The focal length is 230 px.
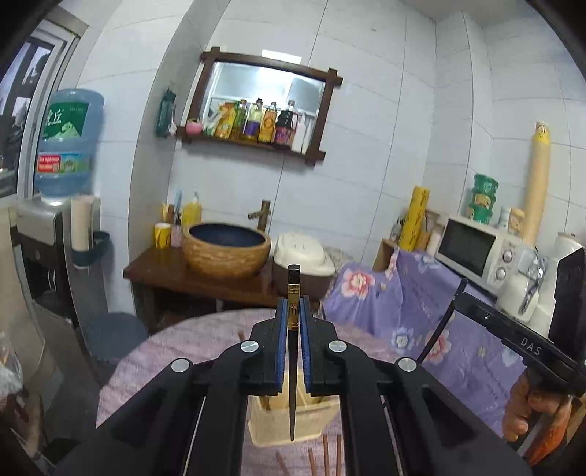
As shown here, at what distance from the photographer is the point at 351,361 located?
68 mm

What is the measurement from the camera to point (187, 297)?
0.998 m

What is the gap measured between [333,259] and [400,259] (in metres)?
0.383

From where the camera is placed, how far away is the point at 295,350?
0.114m

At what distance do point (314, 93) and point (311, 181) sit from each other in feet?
1.649

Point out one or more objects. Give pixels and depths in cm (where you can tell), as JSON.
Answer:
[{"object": "wooden counter", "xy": [205, 278], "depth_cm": 80.8}, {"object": "woven basin", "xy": [227, 249], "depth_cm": 76.1}, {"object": "microwave", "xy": [476, 249], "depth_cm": 72.6}, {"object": "water dispenser", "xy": [62, 146]}, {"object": "rice cooker", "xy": [304, 256], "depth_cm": 75.9}, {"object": "round table", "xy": [190, 348], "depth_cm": 46.0}]

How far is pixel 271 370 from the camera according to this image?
68 millimetres

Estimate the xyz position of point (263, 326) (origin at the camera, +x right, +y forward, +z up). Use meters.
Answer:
(-0.013, 0.093, -0.035)

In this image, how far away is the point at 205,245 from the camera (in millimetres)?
749

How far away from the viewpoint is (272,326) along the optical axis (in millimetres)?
92

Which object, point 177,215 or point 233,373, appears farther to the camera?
point 177,215

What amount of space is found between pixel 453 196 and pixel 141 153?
1.498 metres

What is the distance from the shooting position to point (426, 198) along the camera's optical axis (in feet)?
3.432

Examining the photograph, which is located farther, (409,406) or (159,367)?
(159,367)

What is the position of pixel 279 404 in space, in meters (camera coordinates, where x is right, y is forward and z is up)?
(-0.023, 0.292, -0.252)

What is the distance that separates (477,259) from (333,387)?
1.003 meters

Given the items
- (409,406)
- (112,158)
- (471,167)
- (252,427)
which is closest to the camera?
(409,406)

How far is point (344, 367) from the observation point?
0.220 feet
